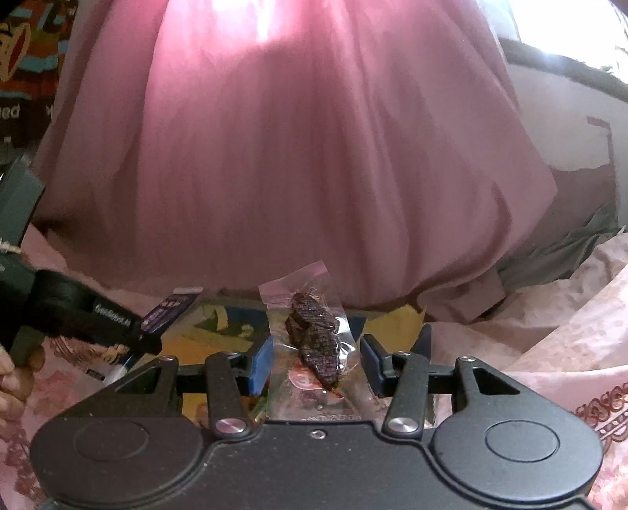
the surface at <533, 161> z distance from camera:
34.0 cm
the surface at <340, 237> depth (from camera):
49.4 cm
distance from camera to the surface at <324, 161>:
47.9 cm
